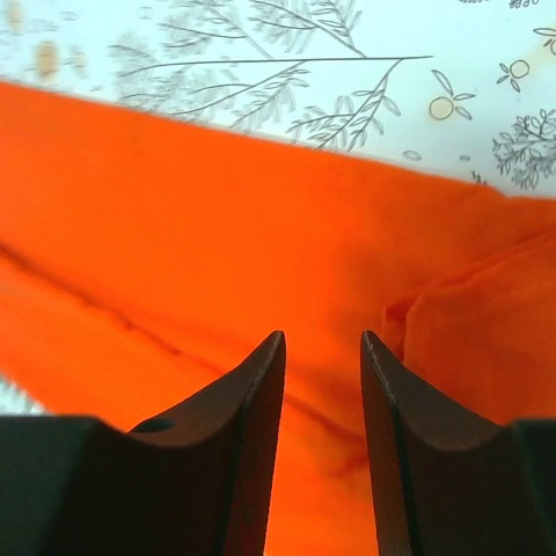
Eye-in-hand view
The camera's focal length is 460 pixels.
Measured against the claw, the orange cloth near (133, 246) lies left.
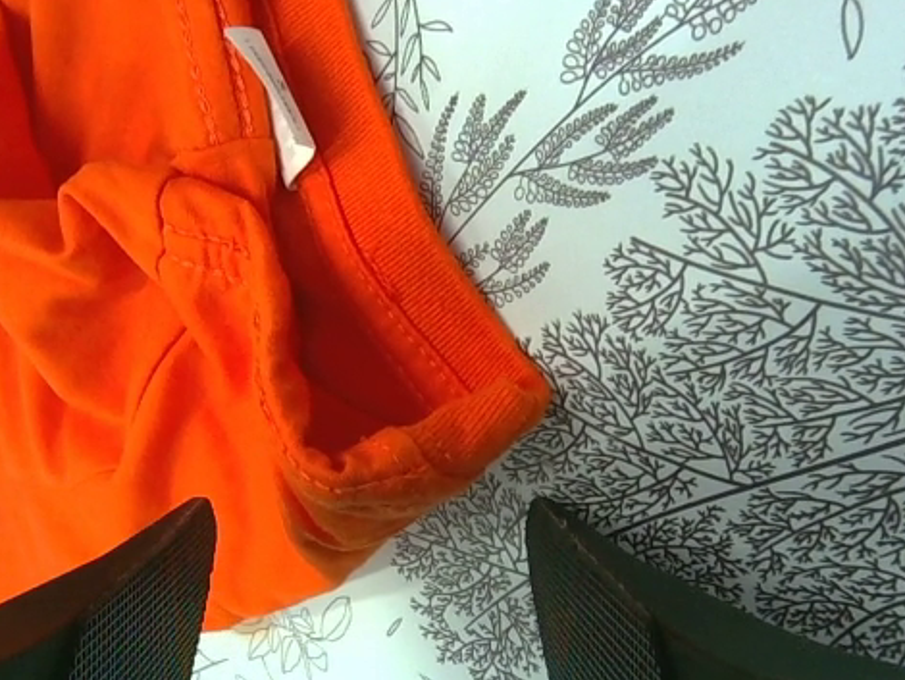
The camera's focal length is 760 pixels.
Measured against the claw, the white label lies left.
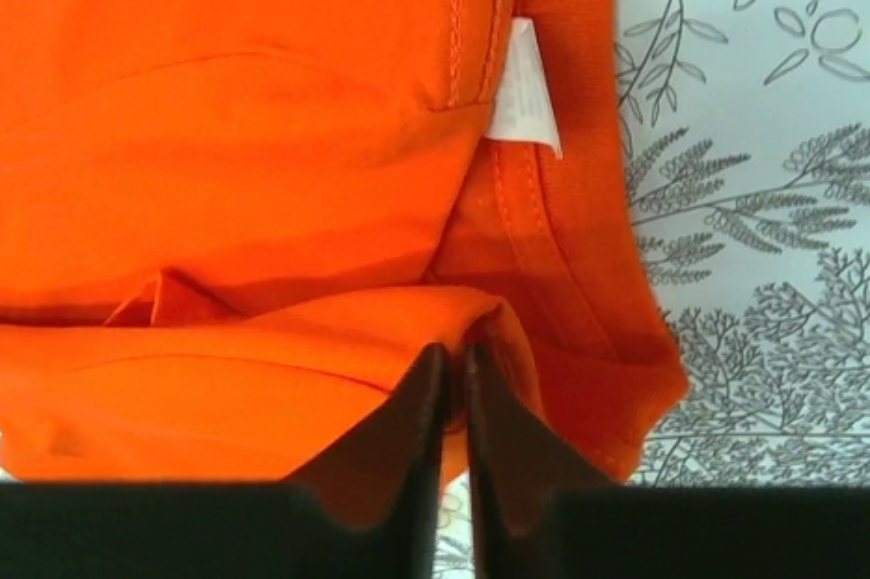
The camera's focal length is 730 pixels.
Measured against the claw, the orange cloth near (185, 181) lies left.
